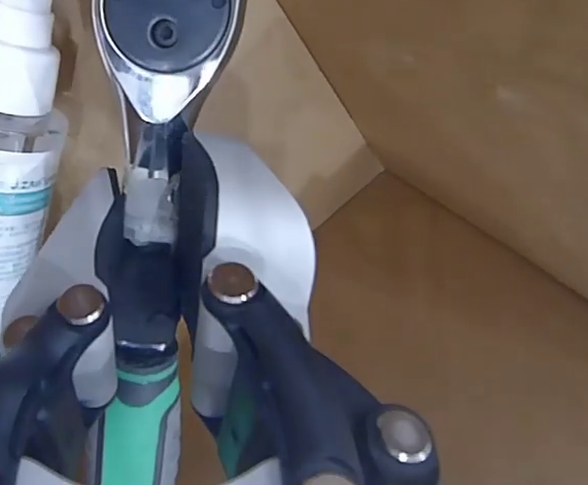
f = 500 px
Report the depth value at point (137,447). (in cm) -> 11.0 cm.
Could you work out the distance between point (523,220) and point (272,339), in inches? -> 4.6 in.
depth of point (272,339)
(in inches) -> 3.3 in.
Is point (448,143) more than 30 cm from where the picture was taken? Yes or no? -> No.
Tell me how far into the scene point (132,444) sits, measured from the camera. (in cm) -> 10.9 cm.
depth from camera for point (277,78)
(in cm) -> 19.4 cm.
